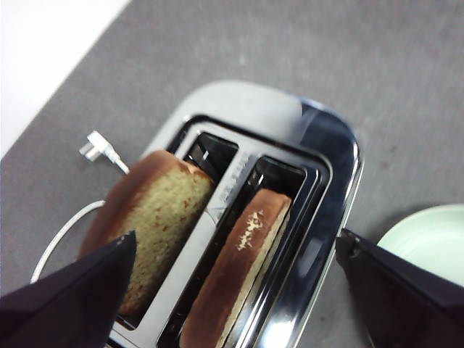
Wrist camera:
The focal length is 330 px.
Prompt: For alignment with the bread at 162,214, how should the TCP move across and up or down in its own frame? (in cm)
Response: left by 4.9 cm; down by 3.0 cm

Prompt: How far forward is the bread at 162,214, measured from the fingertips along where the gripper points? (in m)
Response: about 0.079 m

